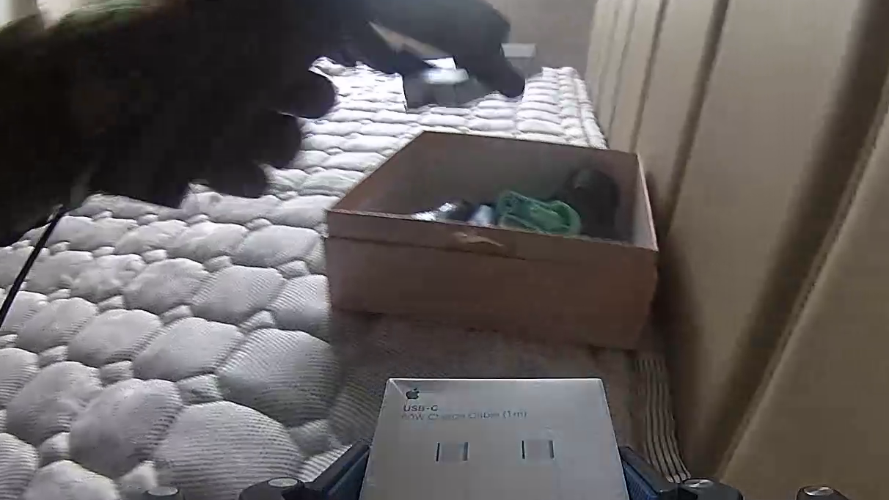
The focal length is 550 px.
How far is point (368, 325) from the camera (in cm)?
33.8
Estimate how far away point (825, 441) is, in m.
0.14
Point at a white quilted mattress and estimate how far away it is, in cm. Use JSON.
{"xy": [115, 361], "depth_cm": 28.3}
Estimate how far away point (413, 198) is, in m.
0.47
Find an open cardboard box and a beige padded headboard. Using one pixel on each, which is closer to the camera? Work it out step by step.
Open cardboard box: pixel (492, 279), depth: about 31.3 cm
Beige padded headboard: pixel (849, 163), depth: about 14.2 cm
Depths: 14.2 < 31.3
Closer: beige padded headboard
